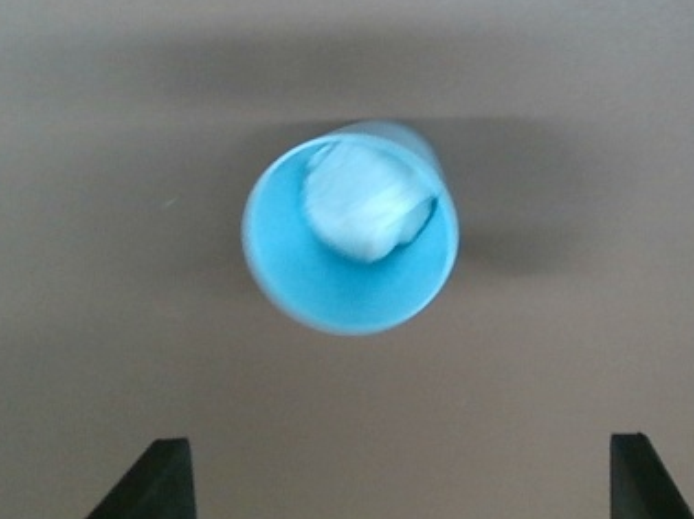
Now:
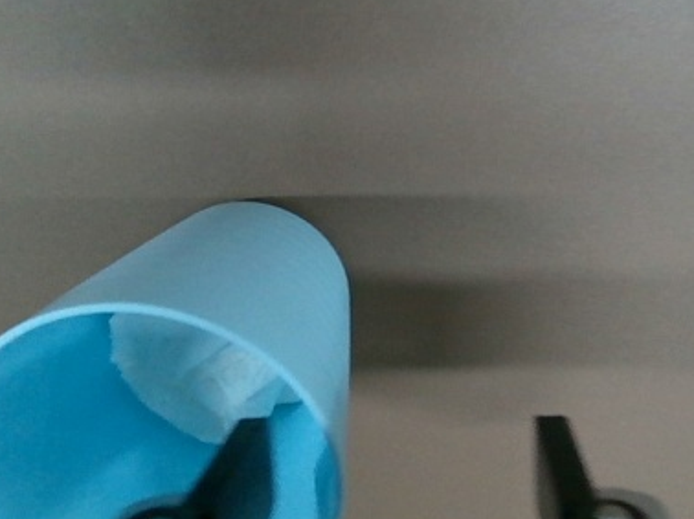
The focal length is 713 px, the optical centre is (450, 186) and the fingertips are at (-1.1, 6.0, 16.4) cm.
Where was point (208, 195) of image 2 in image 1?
[354, 117]
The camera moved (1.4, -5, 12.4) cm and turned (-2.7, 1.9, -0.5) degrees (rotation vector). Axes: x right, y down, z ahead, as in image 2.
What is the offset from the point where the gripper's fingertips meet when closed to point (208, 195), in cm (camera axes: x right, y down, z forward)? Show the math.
Match in image 1: (354, 117)
Lens distortion: small
Corrected for the turn = (354, 117) rotated by (2.7, -1.9, 0.5) degrees = (330, 82)
Shift in x = 330 − 208 = 122 px
Pixels from centre = 330 − 450 = -120 px
Depth = (focal length × move right − pixels from centre × move ahead) ÷ shift = (713 × 1.4 − (-120) × 12.4) ÷ 122 = (998.2 − (-1488)) ÷ 122 = 2486.2 ÷ 122 = 20.4 cm
Right of the camera = (x − centre x) × depth ÷ focal length = (208 − 450) × 20.4 ÷ 713 = -6.9 cm
Down from the camera = (y − centre y) × depth ÷ focal length = (195 − 186) × 20.4 ÷ 713 = 0.3 cm
Offset = (right, down, depth) − fingertips = (-6.9, 0.3, 20.4) − (-1.1, 6.0, 16.4) = (-5.8, -5.7, 4.0) cm
Between the fingers? no
